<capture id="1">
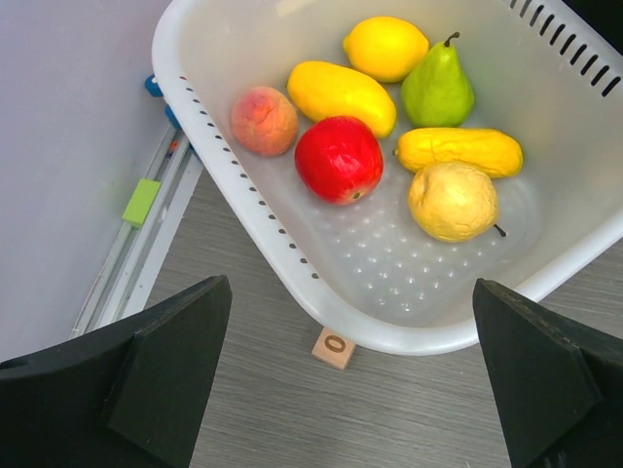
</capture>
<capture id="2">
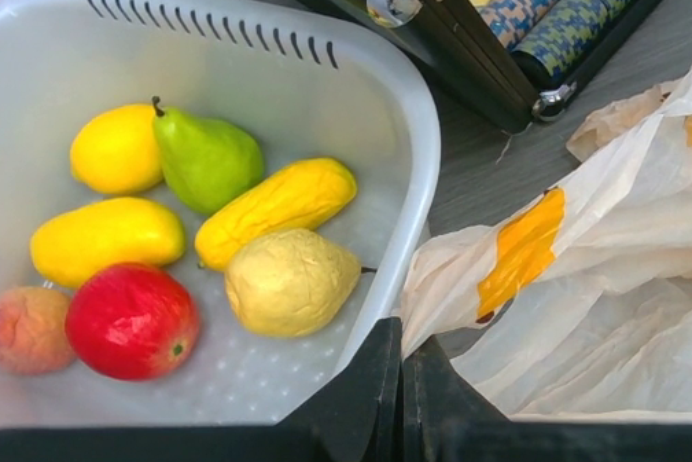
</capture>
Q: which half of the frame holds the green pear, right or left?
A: left
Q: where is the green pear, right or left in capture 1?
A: right
